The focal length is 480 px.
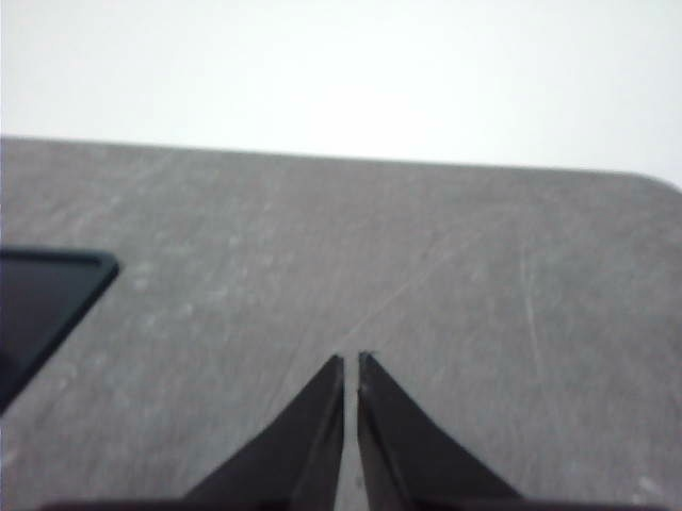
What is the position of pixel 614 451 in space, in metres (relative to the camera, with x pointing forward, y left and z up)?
(0.277, -0.151, -0.113)

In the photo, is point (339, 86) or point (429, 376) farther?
point (339, 86)

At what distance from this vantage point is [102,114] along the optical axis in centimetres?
70.0

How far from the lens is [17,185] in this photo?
1.838ft

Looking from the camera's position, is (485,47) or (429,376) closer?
(429,376)

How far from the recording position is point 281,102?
686mm

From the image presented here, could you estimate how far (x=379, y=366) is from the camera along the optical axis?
0.386ft

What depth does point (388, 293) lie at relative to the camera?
1.339ft

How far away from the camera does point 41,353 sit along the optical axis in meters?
0.311

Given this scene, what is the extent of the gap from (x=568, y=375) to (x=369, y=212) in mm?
287

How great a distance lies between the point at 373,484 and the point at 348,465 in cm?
17.8

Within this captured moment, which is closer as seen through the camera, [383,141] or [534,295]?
[534,295]

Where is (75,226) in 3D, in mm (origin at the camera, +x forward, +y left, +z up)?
(480, 273, 28)

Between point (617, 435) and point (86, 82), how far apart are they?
744 mm

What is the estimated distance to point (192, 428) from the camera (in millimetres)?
275

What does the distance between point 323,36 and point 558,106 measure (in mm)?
340

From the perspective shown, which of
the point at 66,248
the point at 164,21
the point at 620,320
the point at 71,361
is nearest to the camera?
the point at 71,361

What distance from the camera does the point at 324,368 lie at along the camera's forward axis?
116 millimetres

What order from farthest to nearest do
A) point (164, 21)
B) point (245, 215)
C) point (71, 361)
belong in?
1. point (164, 21)
2. point (245, 215)
3. point (71, 361)

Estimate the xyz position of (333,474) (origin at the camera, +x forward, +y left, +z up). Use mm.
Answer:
(97, 3, -44)

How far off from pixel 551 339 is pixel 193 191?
423 millimetres

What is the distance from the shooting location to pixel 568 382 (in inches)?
12.81

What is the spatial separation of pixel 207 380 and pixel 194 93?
0.502 m
